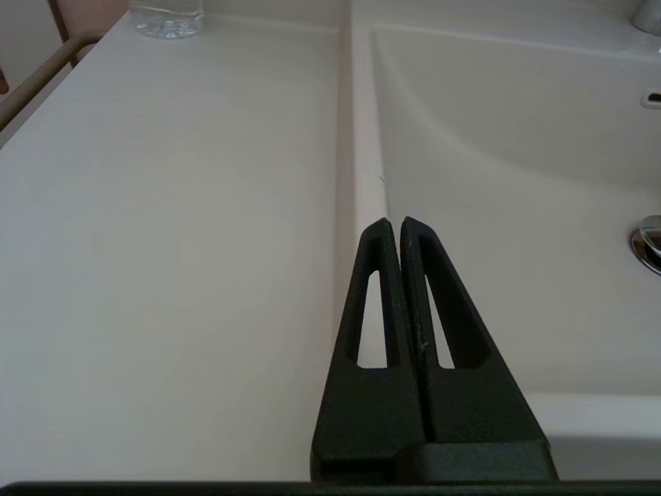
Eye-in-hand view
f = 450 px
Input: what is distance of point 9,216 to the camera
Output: About 26.7 centimetres.
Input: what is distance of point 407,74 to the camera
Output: About 38.4 centimetres.
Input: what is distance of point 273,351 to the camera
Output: About 22.2 centimetres.
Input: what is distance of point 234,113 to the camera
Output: About 36.0 centimetres.
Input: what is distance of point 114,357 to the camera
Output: About 21.3 centimetres.
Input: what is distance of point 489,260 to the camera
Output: About 35.2 centimetres.
